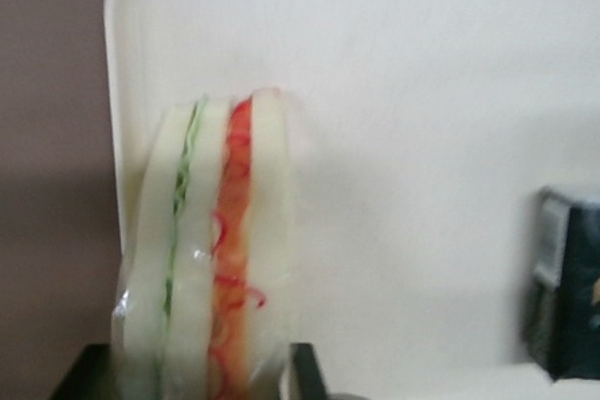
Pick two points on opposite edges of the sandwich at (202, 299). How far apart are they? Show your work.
Physical size: about 5.2 cm
Endpoints: (117, 299), (291, 299)
Apparent size = 291 - 117 = 174 px
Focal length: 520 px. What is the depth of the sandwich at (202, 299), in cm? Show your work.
Distance = focal length * physical size / apparent size = 520 * 5.2 / 174 = 15.5 cm
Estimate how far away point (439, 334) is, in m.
0.225
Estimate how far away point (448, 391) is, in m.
0.231
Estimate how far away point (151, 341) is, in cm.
15.0
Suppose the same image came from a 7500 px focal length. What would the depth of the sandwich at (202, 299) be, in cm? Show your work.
Distance = focal length * physical size / apparent size = 7500 * 5.2 / 174 = 224.1 cm
